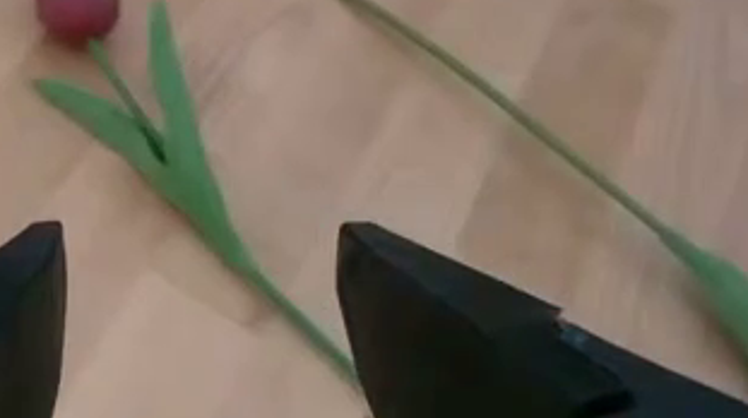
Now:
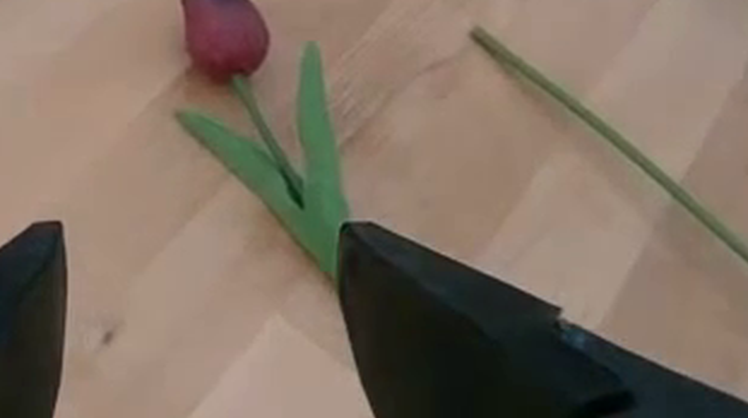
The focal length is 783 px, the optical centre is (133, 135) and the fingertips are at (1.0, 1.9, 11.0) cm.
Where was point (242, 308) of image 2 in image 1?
[116, 269]
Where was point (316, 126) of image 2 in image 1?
[171, 83]
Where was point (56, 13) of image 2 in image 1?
out of view
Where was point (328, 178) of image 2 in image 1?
[187, 133]
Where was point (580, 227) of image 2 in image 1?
[431, 154]
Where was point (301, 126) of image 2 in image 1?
[157, 84]
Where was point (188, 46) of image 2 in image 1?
[40, 13]
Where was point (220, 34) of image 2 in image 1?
out of view
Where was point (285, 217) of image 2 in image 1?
[150, 175]
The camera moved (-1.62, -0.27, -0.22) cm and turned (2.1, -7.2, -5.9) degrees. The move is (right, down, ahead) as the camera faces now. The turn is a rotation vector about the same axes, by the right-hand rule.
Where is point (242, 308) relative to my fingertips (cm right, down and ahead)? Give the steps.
Match in image 1: (116, 269)
Lens distortion: small
Corrected for the turn = (116, 269) rotated by (-2.1, 7.2, 5.9) degrees = (199, 302)
Shift in x = 199 − 242 = -43 px
Pixels from centre = 199 − 133 = 66 px
Depth = (focal length × move right − pixels from centre × move ahead) / shift = (783 × (-1.62) − 66 × (-0.22)) / (-43) = (-1268.46 − (-14.52)) / (-43) = -1253.94 / (-43) = 29.2 cm
Right of the camera = (x − centre x) × depth / focal length = (242 − 133) × 29.2 / 783 = 4.1 cm
Down from the camera = (y − centre y) × depth / focal length = (308 − 135) × 29.2 / 783 = 6.5 cm
From the fingertips = (right, down, depth) − fingertips = (4.1, 6.5, 29.2) − (1.0, 1.9, 11.0) = (3.1, 4.6, 18.2) cm
Is that point where the fingertips would close? no
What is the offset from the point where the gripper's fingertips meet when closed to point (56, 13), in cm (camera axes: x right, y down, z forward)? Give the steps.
Match in image 1: out of view, so can't triangulate
Depth ≈ 36.1 cm
Right of the camera = (x − centre x) × depth / focal length = (56 − 133) × 36.1 / 783 = -3.6 cm
Down from the camera = (y − centre y) × depth / focal length = (13 − 135) × 36.1 / 783 = -5.6 cm
From the fingertips = (right, down, depth) − fingertips = (-3.6, -5.6, 36.1) − (1.0, 1.9, 11.0) = (-4.6, -7.5, 25.1) cm
Is that point where the fingertips would close? no
